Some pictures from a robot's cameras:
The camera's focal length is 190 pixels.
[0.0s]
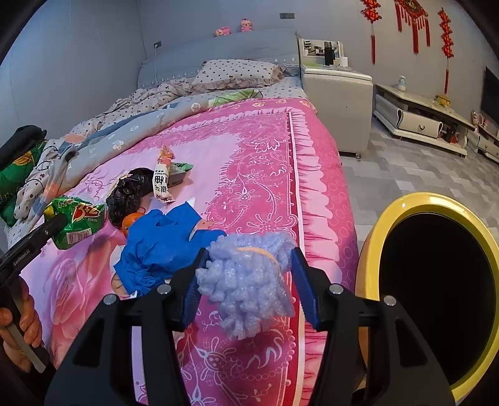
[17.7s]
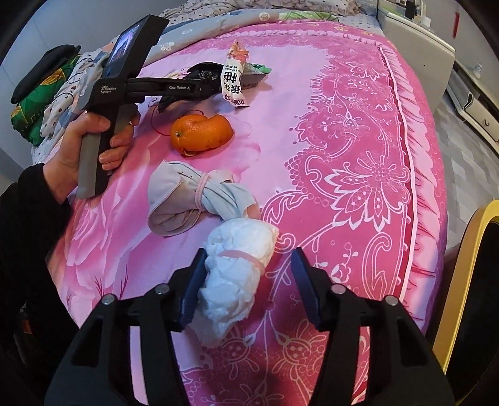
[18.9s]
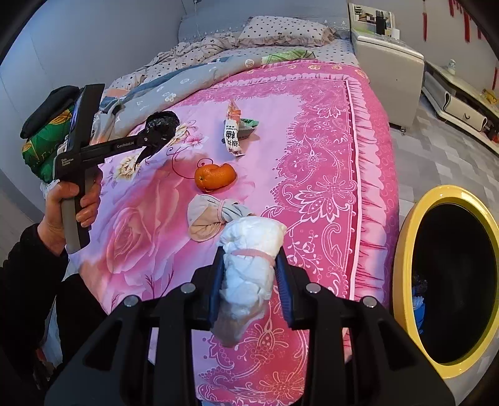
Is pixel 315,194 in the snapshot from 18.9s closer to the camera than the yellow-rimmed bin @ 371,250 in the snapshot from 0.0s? No
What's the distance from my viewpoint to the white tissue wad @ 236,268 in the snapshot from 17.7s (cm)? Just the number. 9.6
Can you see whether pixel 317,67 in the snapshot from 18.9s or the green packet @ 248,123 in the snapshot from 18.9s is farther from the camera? pixel 317,67 in the snapshot from 18.9s
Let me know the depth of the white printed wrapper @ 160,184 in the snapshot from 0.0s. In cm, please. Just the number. 28.6
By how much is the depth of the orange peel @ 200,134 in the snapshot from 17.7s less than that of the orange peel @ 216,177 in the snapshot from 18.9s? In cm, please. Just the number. 11.3
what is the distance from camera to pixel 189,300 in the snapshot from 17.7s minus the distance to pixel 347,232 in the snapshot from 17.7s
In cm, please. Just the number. -4.3
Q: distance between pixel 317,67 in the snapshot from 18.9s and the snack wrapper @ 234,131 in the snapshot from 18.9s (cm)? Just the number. 51.0
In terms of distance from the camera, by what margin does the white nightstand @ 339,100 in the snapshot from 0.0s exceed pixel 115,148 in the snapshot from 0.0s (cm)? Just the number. 41.8
